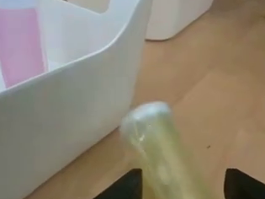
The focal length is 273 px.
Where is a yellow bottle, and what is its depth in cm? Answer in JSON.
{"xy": [172, 187], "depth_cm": 11.6}
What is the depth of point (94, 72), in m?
0.112
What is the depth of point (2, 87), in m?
0.180
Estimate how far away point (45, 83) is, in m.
0.093
